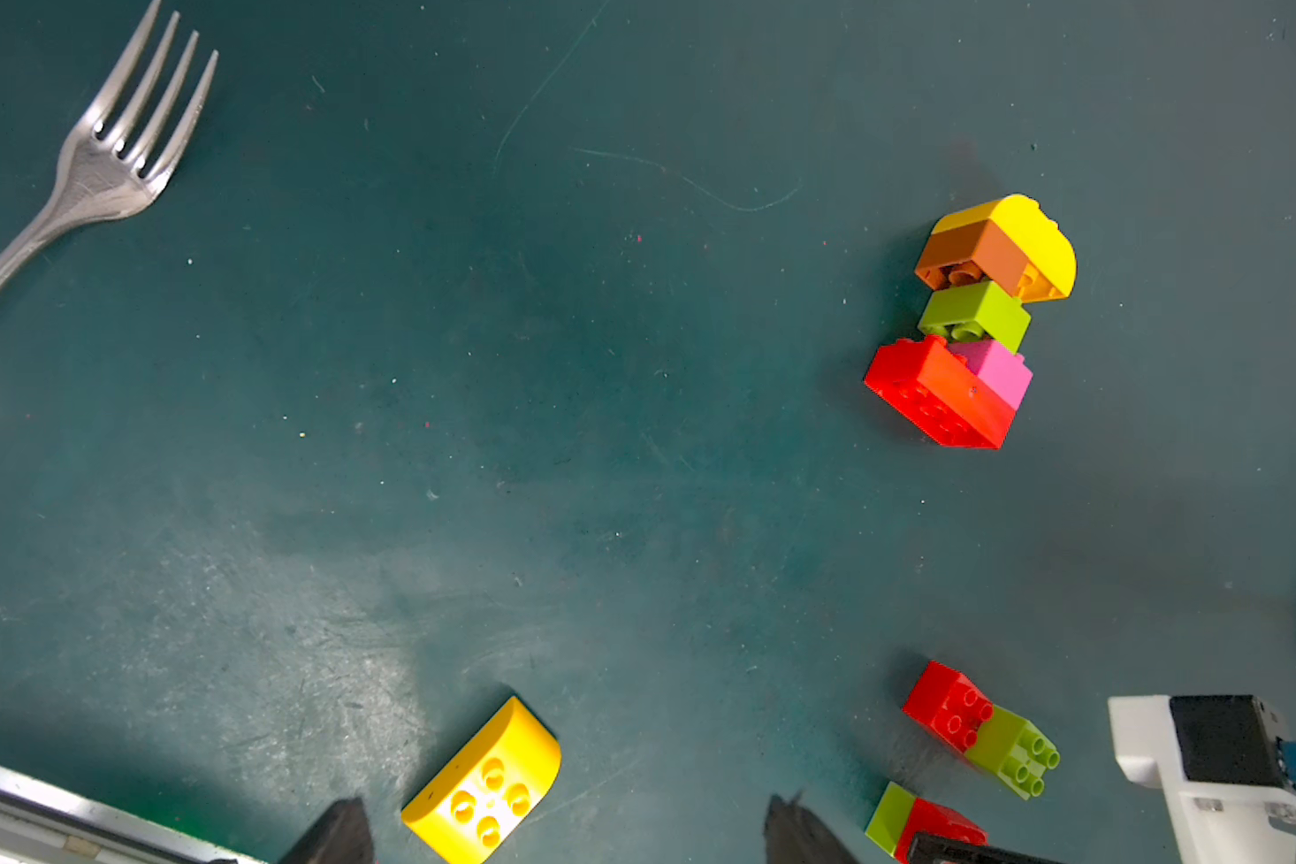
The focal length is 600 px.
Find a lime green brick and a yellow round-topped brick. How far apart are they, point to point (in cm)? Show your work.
Lime green brick: at (1015, 751), depth ≈ 30.0 cm
Yellow round-topped brick: at (496, 780), depth ≈ 23.3 cm
Gap across the image ≈ 25.4 cm
Depth gap = 30.0 - 23.3 = 6.7 cm
Distance = √(gap across the image² + depth gap²) = √(25.4² + 6.7²) = 26.3 cm
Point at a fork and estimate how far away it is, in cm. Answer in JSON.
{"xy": [113, 179], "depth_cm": 18.7}
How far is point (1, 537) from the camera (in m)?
0.191
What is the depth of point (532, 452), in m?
0.242
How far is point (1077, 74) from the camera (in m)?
0.308
